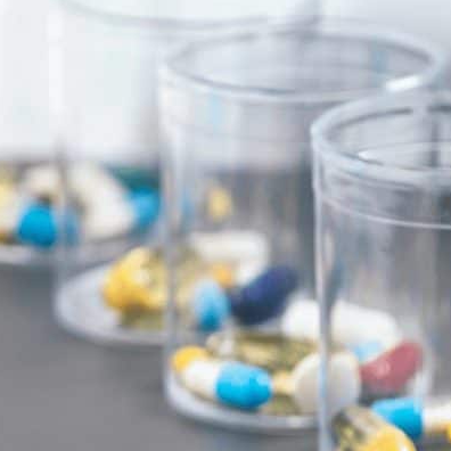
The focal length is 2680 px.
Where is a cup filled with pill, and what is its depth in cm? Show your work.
Location: (262, 216)
Endpoints: (231, 423), (287, 32)
Span in pixels = √((287 - 231)² + (423 - 32)²) = 395 px
Physical span ≈ 6.6 cm
Distance = focal length × physical span / span in pixels = 2680 × 6.6 / 395 = 44.8 cm
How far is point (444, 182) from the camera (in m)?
0.398
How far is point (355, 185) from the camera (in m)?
0.405
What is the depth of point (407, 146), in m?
0.428
